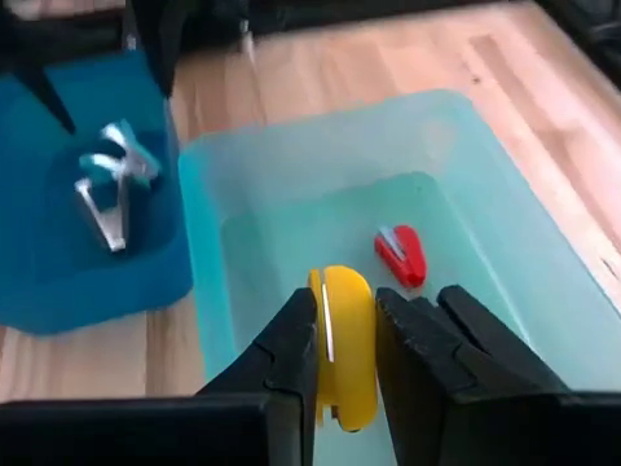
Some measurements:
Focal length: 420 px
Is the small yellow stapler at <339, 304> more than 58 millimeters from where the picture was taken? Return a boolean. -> True
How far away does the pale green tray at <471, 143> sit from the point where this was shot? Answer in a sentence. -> The z-distance from the camera to the pale green tray at <471, 143> is 267 millimeters.
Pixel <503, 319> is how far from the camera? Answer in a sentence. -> The estimated depth of pixel <503, 319> from the camera is 257 millimeters.
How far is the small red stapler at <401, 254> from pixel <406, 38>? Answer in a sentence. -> Measured in 3D, the distance from the small red stapler at <401, 254> to pixel <406, 38> is 268 millimeters.
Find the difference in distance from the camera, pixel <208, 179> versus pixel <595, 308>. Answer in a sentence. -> The front-to-back separation from pixel <595, 308> back to pixel <208, 179> is 82 millimeters.
